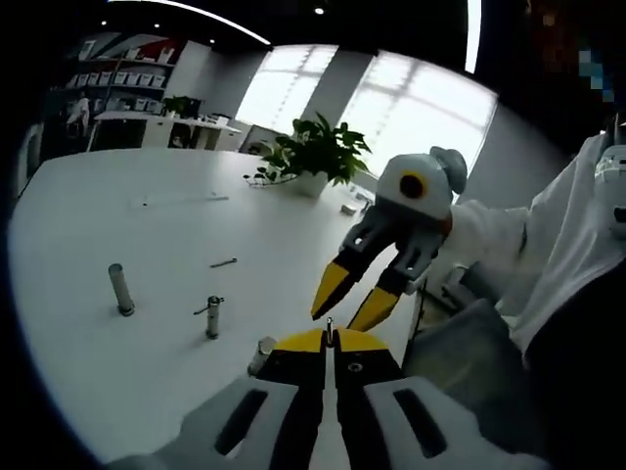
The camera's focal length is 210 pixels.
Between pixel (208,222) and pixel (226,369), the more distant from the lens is pixel (208,222).
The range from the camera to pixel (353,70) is 2.18 metres.
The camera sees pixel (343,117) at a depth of 2.43 metres.
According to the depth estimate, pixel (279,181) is 0.87 metres from the camera.
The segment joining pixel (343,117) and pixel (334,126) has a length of 0.19 metres.
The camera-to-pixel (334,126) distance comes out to 2.49 metres.
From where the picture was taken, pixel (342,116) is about 2.41 metres away.
